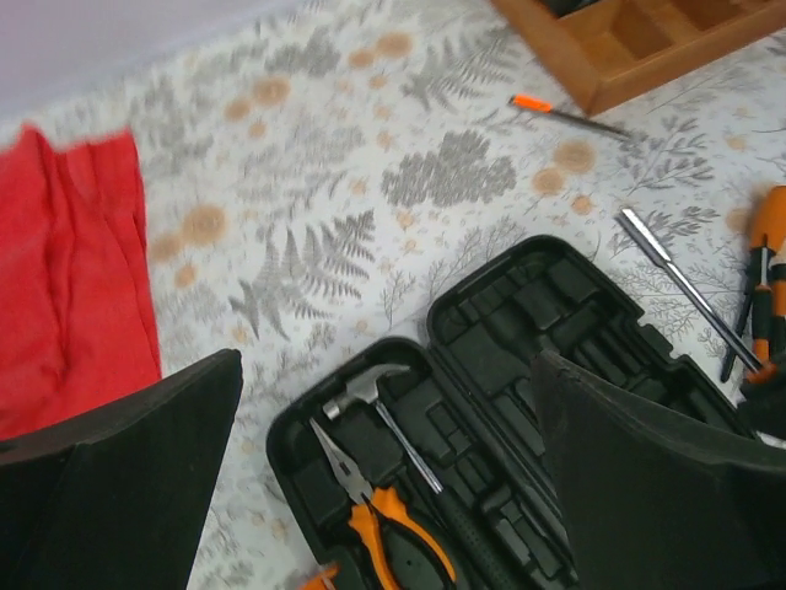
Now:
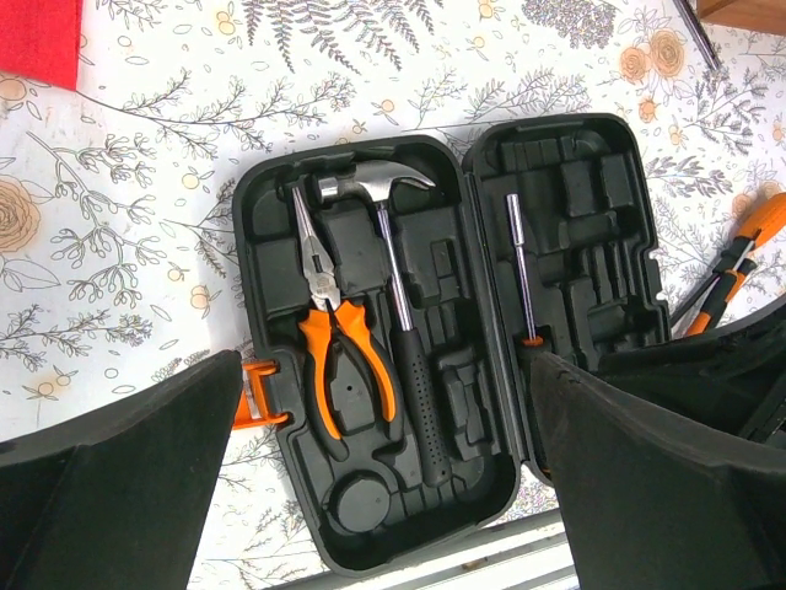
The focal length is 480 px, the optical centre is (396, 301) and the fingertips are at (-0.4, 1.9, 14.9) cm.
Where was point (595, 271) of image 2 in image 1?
[594, 362]
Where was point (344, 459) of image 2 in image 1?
out of view
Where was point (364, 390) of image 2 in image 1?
[423, 560]
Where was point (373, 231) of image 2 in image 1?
[375, 425]
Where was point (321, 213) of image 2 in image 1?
[335, 429]
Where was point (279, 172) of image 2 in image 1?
[296, 415]
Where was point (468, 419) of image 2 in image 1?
[533, 554]
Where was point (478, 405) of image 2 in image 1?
[538, 536]
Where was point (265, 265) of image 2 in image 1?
[305, 487]
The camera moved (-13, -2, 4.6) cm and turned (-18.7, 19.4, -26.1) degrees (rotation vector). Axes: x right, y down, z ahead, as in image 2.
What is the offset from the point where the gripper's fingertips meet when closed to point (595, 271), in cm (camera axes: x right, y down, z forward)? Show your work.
Match in image 1: (594, 362)
Lens distortion: small
With the camera's turn undone = (594, 362) rotated by (18.7, -19.4, 26.1) degrees = (416, 249)
Parallax in x = 416 − 595 = -179 px
Pixels from centre = 416 − 396 = 20 px
Depth = (focal length × move right − pixels from centre × move ahead) / parallax = (480 × (-13) − 20 × 4.6) / (-179) = (-6240 − 92) / (-179) = -6332 / (-179) = 35.4 cm
Right of the camera = (x − centre x) × depth / focal length = (595 − 396) × 35.4 / 480 = 14.7 cm
Down from the camera = (y − centre y) × depth / focal length = (271 − 301) × 35.4 / 480 = -2.2 cm
Offset = (right, down, depth) − fingertips = (14.7, -2.2, 35.4) − (-0.4, 1.9, 14.9) = (15.1, -4.1, 20.5) cm
Between the fingers? no
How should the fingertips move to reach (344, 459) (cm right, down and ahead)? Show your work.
Match in image 1: out of view, so can't triangulate
Depth ≈ 28.7 cm
Right of the camera = (x − centre x) × depth / focal length = (344 − 396) × 28.7 / 480 = -3.1 cm
Down from the camera = (y − centre y) × depth / focal length = (459 − 301) × 28.7 / 480 = 9.4 cm
Offset = (right, down, depth) − fingertips = (-3.1, 9.4, 28.7) − (-0.4, 1.9, 14.9) = (-2.7, 7.5, 13.8) cm
Between the fingers? no
